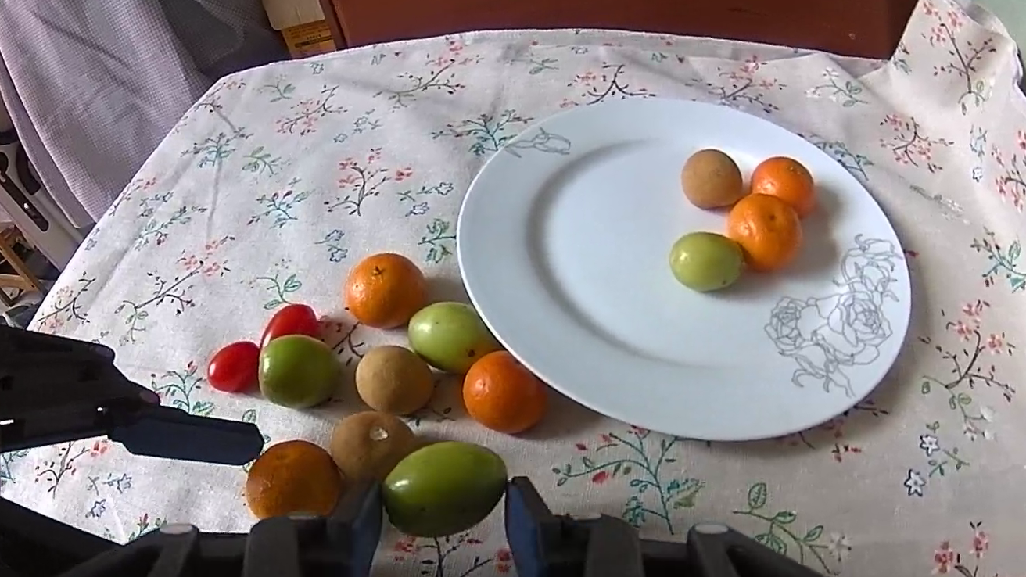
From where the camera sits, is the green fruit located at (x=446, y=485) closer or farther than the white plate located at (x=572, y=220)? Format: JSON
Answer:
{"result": "closer"}
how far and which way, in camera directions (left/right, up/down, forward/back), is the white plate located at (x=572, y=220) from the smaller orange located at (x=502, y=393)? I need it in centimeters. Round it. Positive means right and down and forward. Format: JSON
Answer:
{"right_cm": 4, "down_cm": -7, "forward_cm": 6}
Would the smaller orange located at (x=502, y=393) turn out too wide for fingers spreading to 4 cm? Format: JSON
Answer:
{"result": false}
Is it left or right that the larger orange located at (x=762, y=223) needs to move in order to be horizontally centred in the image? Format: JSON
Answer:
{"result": "left"}
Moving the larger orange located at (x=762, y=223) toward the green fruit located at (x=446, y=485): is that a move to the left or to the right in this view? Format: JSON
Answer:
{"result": "left"}
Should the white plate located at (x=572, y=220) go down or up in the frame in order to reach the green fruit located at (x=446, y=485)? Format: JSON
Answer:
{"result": "down"}
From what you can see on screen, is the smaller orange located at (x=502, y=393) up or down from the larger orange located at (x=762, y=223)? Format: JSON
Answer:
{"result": "down"}
